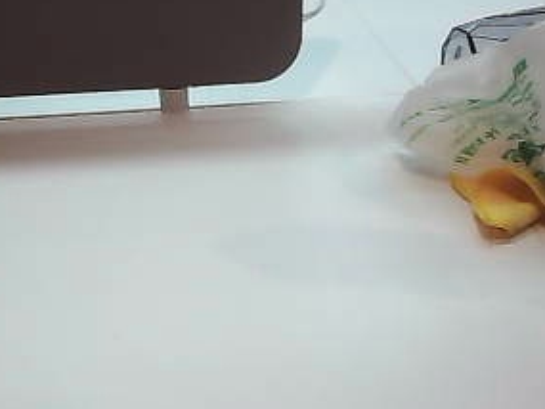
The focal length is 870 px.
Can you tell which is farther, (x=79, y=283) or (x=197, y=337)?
(x=79, y=283)

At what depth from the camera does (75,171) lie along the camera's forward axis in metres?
0.59

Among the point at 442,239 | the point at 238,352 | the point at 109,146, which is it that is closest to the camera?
the point at 238,352

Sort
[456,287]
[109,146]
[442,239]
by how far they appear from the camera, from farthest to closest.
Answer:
1. [109,146]
2. [442,239]
3. [456,287]

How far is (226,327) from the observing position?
417 mm

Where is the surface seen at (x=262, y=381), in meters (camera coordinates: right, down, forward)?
(-0.004, 0.078, 0.379)

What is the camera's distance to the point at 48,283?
17.93 inches

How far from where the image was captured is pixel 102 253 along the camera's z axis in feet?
1.60

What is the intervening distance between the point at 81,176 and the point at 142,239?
0.11 metres

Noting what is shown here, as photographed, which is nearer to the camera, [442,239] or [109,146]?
[442,239]

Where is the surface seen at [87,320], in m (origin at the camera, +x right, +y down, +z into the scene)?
(-0.092, 0.058, 0.424)

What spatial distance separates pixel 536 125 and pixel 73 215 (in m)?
0.27

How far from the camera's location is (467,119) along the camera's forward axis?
20.94 inches

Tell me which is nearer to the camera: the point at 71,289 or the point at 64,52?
the point at 71,289

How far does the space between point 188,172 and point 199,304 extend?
0.17 meters

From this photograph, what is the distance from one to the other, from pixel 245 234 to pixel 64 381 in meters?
0.16

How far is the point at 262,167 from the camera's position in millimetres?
594

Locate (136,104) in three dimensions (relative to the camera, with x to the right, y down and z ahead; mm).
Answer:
(-112, -83, 714)

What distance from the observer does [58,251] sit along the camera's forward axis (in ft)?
1.60

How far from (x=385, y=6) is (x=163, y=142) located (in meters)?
0.43

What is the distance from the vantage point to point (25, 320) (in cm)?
42.4

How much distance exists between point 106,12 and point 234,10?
9.4 cm

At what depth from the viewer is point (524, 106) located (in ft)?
1.65
